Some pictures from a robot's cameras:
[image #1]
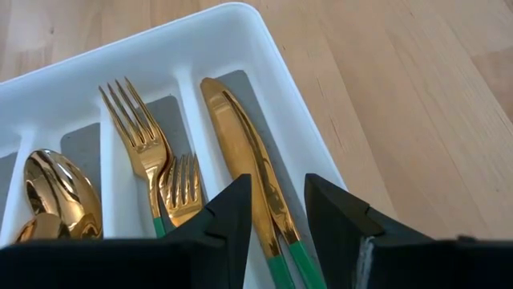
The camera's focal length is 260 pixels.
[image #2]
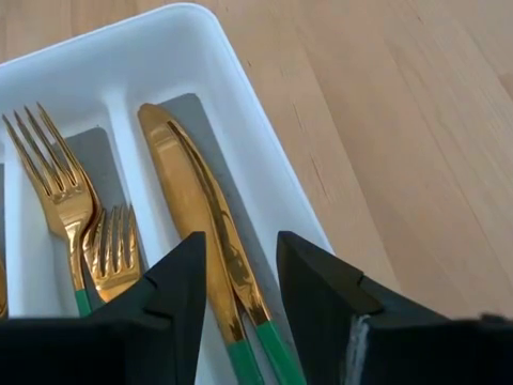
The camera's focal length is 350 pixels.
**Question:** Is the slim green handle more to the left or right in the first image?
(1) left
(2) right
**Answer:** (1)

